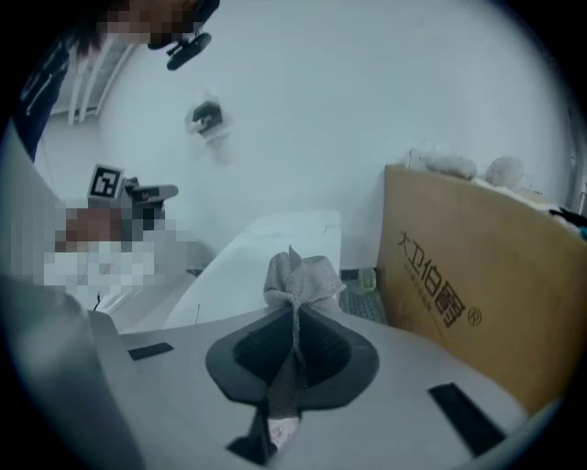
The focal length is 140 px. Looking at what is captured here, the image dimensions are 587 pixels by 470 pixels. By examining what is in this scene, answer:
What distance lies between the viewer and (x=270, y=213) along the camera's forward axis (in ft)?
2.536

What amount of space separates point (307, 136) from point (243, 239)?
0.523 metres

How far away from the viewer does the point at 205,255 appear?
109.9 cm

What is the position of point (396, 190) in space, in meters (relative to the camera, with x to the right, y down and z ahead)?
(0.384, -0.165, 0.439)

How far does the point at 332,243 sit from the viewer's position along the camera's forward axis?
379 millimetres

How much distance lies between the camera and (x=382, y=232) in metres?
0.667

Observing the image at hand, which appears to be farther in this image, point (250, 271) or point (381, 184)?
point (381, 184)

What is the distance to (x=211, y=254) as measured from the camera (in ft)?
3.513

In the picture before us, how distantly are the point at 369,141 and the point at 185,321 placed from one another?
0.872 m

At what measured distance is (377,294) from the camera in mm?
678

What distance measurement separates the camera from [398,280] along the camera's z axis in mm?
461

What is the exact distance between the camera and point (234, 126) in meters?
0.576

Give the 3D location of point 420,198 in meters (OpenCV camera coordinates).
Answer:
(0.340, -0.096, 0.292)

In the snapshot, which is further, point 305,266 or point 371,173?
point 371,173

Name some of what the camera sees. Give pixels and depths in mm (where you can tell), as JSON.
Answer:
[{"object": "brown cardboard box", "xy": [468, 294]}, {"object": "grey woven cloth", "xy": [299, 279], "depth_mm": 117}]

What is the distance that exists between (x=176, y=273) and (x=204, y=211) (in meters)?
0.457

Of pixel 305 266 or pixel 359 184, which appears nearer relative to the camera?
pixel 305 266

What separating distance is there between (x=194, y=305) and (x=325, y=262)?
1.142 ft
